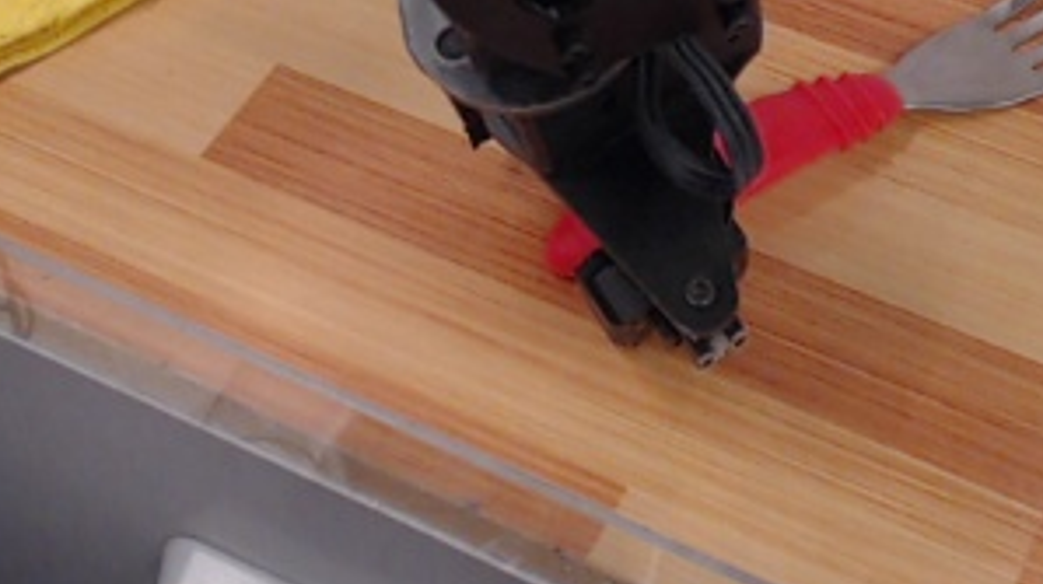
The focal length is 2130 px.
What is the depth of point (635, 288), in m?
0.37
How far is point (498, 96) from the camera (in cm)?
32.6
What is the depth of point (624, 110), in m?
0.36
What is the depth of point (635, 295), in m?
0.37
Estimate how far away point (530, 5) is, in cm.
28.2
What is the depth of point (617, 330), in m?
0.37
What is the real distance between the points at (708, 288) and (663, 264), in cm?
0.9
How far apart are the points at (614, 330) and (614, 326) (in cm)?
0.1
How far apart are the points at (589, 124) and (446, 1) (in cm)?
8.9
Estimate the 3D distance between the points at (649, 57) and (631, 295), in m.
0.07
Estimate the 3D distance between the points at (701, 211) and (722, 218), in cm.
1.5
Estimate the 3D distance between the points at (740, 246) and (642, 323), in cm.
2.2
